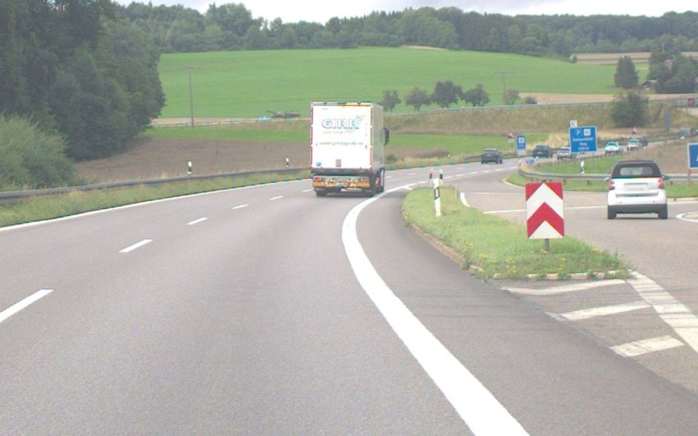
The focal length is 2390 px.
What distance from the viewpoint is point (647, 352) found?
1914 cm

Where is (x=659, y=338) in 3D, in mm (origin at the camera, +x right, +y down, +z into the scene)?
(2682, 1032, 20850)

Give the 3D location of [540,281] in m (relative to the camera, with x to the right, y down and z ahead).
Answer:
(2.42, 0.80, 30.30)

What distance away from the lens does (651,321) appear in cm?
2293

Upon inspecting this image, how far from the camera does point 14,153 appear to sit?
65.8m

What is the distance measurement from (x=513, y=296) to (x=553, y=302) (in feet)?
4.40

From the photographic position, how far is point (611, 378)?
1705cm

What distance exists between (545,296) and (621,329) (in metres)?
5.31

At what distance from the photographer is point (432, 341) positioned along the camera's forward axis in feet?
66.9

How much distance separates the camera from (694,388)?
16.3 meters

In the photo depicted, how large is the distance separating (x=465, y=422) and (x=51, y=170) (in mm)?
57595

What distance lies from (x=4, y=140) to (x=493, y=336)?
4678 cm

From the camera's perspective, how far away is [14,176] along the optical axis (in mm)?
62030

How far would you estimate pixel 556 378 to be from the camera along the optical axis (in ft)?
55.8

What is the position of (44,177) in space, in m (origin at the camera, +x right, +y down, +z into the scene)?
(-8.73, -1.17, 68.33)

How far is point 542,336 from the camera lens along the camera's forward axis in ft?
69.0
